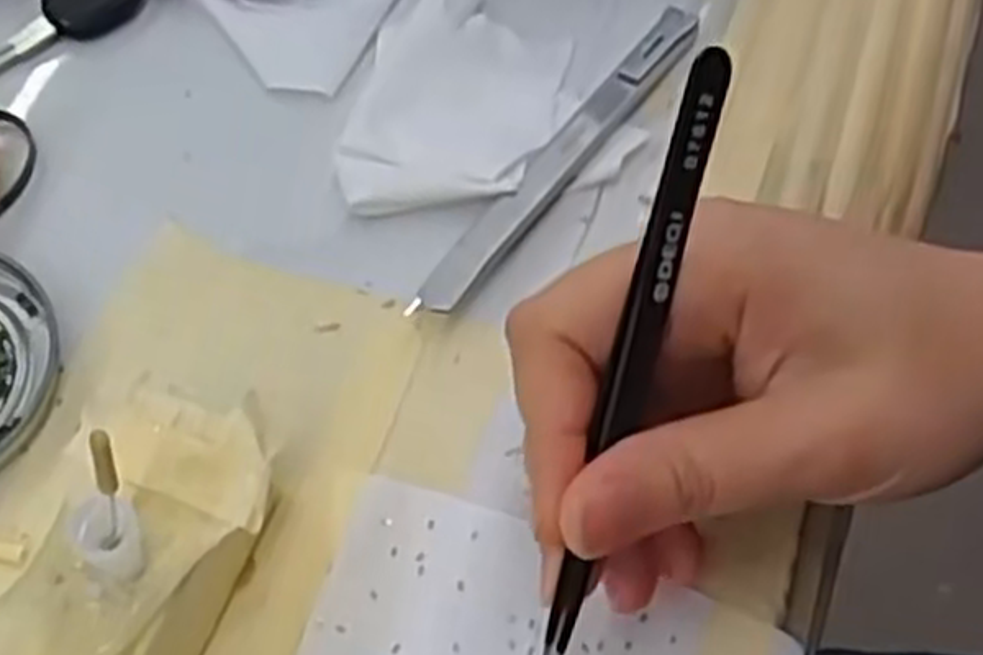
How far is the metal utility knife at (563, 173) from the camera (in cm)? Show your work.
Opposite edges: (693, 14), (425, 313)
Actual span across the view ~ 11.2 cm
Span in pixels = sqrt((693 - 425)**2 + (313 - 14)**2) = 402 px
Focal length ~ 1200 px
Distance from the camera = focal length * actual span / span in pixels = 1200 * 11.2 / 402 = 33.4 cm
